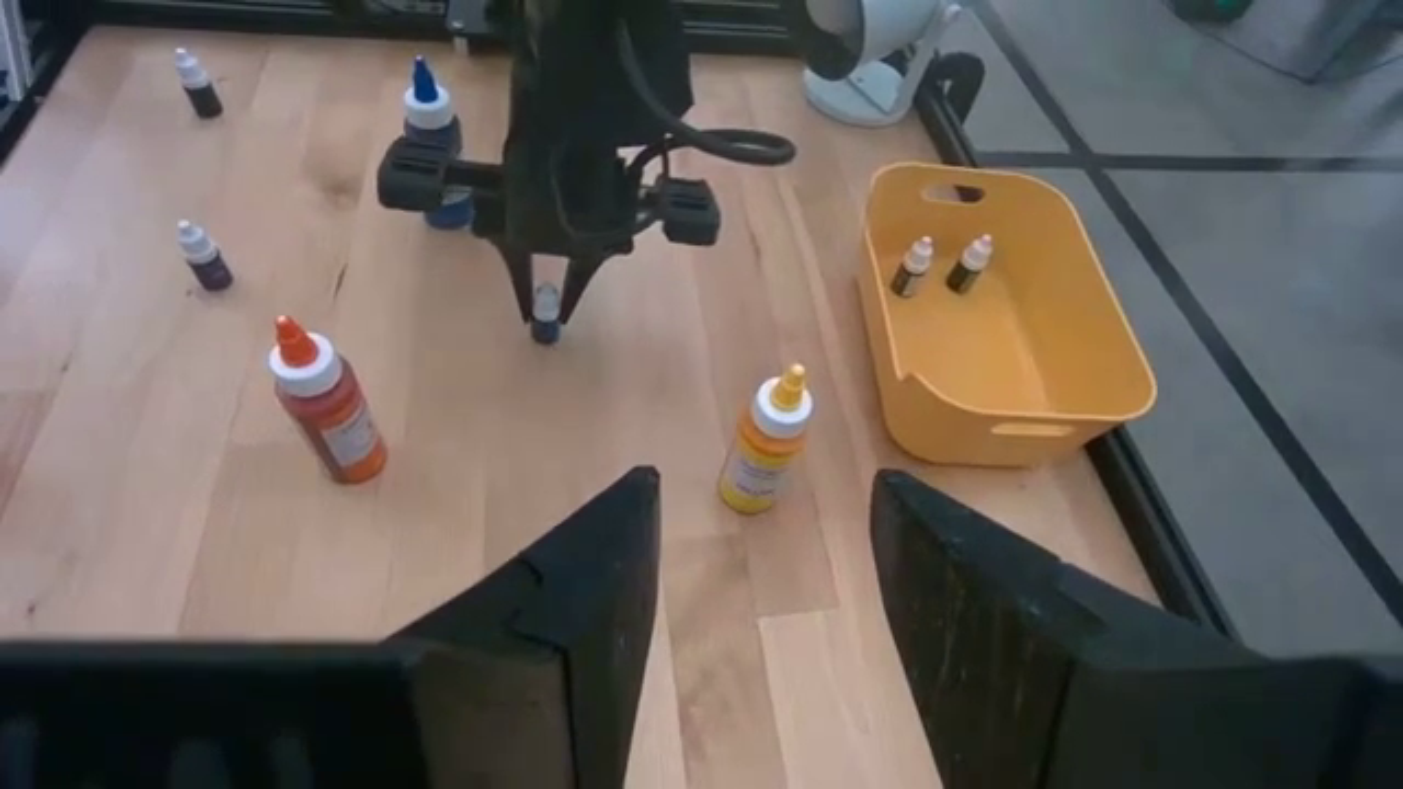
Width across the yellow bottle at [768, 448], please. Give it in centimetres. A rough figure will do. Looks like 3 cm.
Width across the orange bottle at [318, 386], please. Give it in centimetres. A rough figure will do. Looks like 3 cm.
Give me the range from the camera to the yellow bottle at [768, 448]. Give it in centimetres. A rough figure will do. Roughly 35 cm from the viewpoint.
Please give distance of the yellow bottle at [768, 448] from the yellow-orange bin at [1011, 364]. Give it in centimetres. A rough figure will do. It comes to 24 cm.
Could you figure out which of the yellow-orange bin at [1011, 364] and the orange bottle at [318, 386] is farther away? The yellow-orange bin sits farther back.
